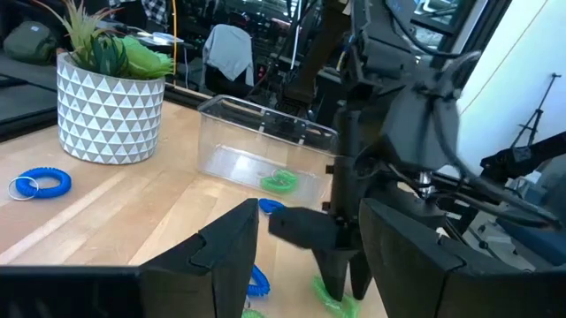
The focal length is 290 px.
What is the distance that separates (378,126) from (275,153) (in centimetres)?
20.9

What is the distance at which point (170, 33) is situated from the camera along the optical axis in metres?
2.616

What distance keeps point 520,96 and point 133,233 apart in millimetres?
3428

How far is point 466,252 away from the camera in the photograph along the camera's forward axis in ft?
0.214

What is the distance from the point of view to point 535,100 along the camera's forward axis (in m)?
2.716

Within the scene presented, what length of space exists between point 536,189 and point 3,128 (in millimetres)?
3396

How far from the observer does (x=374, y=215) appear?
0.091 metres

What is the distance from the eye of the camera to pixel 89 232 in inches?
11.27

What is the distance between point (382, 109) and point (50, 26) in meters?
4.013

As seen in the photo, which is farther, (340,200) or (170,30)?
(170,30)

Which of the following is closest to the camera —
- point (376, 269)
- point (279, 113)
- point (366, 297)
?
point (376, 269)

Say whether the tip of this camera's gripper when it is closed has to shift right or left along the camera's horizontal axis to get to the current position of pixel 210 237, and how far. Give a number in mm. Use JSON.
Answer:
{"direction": "left", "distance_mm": 28}

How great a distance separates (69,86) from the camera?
0.354 m

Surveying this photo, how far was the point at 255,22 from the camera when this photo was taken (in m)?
3.249

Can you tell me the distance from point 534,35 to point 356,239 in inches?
125.29

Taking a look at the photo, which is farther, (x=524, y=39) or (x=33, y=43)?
(x=33, y=43)

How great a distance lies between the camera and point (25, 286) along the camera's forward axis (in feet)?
0.112

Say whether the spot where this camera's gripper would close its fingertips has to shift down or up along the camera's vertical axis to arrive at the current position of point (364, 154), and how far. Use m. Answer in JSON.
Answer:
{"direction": "up", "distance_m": 0.027}

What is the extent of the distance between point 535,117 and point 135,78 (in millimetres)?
3641

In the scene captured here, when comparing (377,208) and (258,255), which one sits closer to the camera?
(377,208)

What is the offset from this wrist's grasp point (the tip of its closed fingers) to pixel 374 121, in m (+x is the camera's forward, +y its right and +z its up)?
(0.135, 0.066, 0.054)

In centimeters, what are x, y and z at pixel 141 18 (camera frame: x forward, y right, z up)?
(249.8, -126.4, 127.3)

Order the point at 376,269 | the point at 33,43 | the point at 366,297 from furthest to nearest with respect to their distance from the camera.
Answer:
the point at 33,43, the point at 366,297, the point at 376,269

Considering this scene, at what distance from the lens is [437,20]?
362.1 cm

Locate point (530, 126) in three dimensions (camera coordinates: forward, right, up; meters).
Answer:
(2.843, 2.459, 0.358)

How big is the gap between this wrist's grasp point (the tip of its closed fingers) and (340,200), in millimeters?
177

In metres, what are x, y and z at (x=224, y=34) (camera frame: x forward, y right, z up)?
(2.787, -0.599, 1.257)
